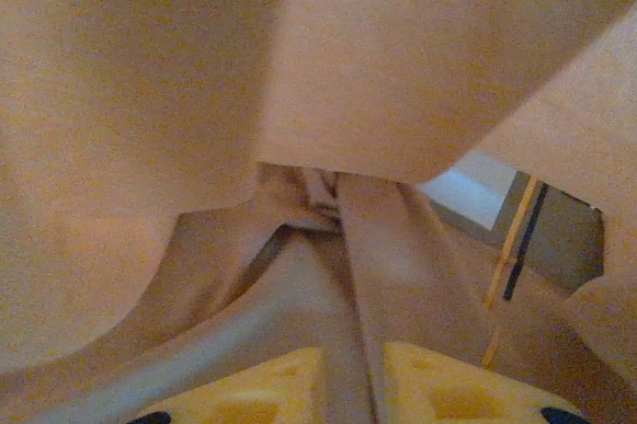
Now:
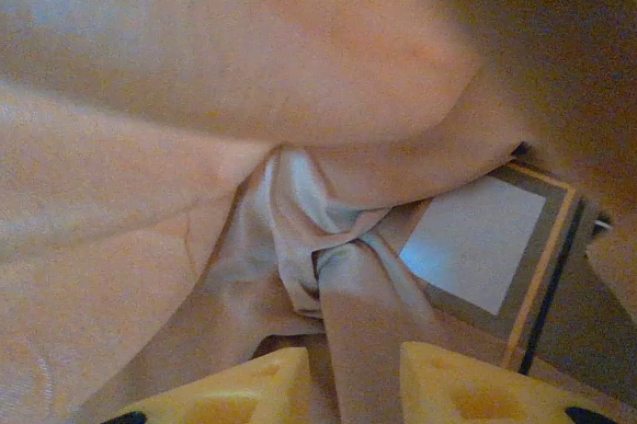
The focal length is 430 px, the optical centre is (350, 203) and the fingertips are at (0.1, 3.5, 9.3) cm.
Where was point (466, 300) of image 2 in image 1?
[469, 216]
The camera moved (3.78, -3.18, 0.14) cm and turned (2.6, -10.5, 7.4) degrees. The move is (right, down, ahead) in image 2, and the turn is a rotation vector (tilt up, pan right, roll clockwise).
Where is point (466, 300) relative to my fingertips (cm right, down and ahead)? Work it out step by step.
Match in image 1: (469, 216)
Lens distortion: small
With the camera's turn undone = (469, 216) rotated by (-2.6, 10.5, -7.4) degrees = (562, 215)
Shift in x = 562 - 466 = 96 px
Pixels from centre = 562 - 350 = 212 px
Depth = (focal length * move right - pixels from centre * move ahead) / shift = (430 * 3.78 - 212 * 0.14) / 96 = (1625.4 - 29.68) / 96 = 1595.72 / 96 = 16.6 cm
Right of the camera = (x - centre x) * depth / focal length = (466 - 350) * 16.6 / 430 = 4.5 cm
Down from the camera = (y - centre y) * depth / focal length = (300 - 203) * 16.6 / 430 = 3.7 cm
Offset = (right, down, depth) - fingertips = (4.5, 3.7, 16.6) - (0.1, 3.5, 9.3) = (4.4, 0.2, 7.3) cm
Would the fingertips close on that exact spot? no
